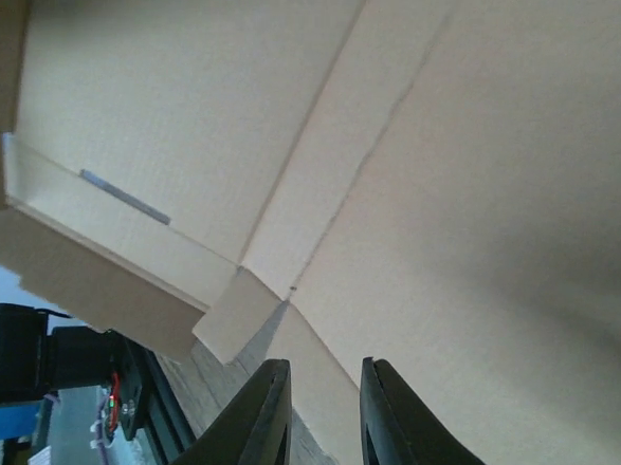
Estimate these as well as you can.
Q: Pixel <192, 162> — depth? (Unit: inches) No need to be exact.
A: Approx. 9 in.
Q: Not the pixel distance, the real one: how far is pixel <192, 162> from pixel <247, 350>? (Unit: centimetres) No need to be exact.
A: Approx. 12 cm.
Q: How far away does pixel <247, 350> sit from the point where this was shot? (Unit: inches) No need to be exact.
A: Approx. 10 in.
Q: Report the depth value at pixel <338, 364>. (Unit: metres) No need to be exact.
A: Approx. 0.19 m.
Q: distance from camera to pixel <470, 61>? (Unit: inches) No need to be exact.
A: Approx. 6 in.
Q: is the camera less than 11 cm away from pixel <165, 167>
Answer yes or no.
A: No.
